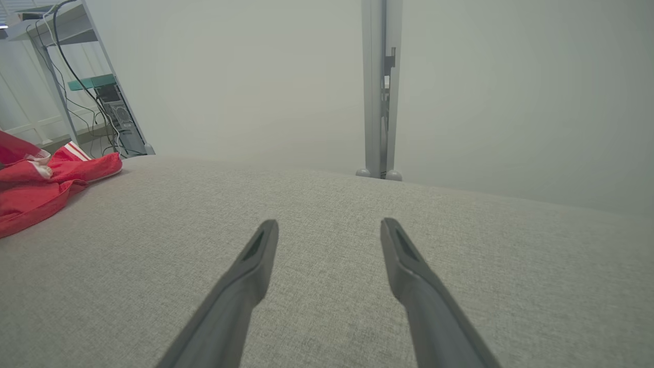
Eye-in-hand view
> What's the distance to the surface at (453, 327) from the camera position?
5.8 centimetres.
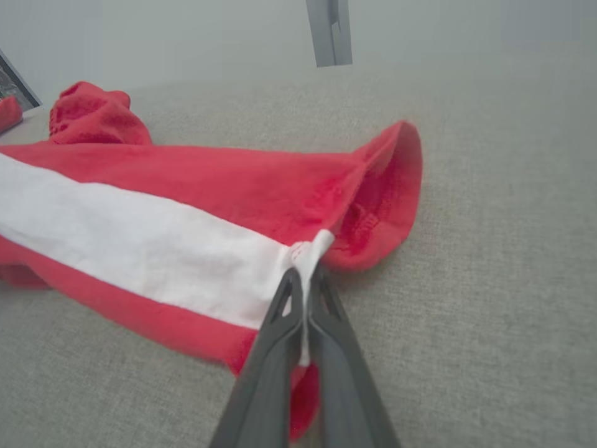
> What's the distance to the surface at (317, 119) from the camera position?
23.2 centimetres.
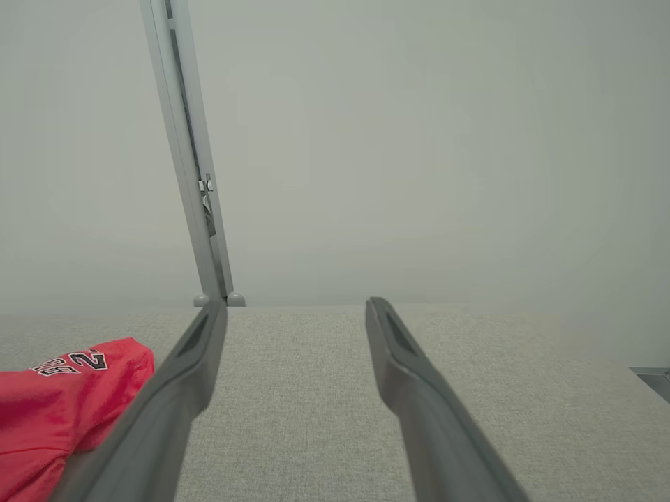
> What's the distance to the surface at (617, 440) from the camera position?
26.2 centimetres.
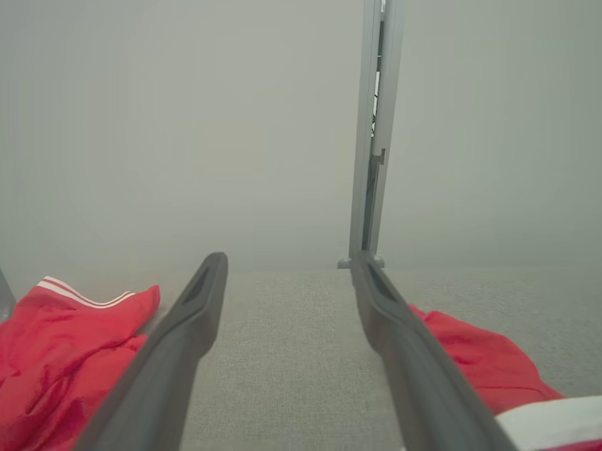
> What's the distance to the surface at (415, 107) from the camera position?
64.8 centimetres.
